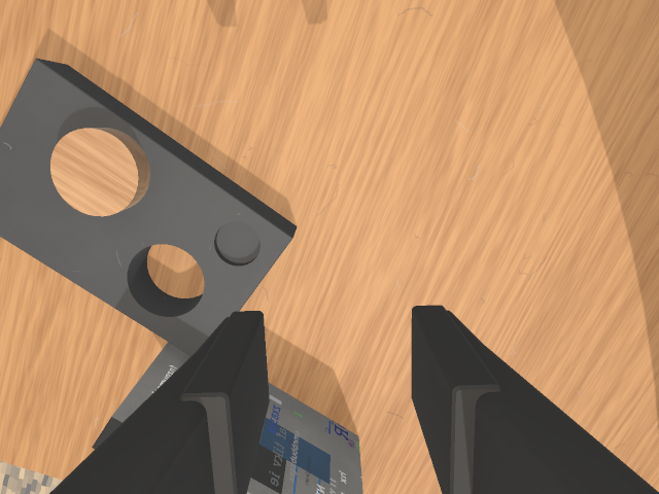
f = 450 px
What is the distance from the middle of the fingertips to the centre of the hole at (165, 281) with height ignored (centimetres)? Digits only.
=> 10
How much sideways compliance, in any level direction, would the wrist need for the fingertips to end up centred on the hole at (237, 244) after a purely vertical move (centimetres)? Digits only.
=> 6
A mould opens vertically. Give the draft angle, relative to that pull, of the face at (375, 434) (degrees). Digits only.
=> 90
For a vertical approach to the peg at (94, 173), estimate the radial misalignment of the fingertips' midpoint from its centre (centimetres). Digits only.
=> 13
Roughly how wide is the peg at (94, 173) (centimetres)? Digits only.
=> 4
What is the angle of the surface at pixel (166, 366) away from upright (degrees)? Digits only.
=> 0
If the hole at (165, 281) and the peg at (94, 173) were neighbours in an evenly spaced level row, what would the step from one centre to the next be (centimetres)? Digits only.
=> 7
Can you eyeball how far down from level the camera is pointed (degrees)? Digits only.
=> 74
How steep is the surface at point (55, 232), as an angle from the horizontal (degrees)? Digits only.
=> 0
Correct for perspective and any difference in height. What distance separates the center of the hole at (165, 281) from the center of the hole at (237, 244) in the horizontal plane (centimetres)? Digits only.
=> 5
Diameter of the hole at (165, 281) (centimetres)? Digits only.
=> 4
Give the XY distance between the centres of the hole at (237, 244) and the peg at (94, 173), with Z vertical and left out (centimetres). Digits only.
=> 8
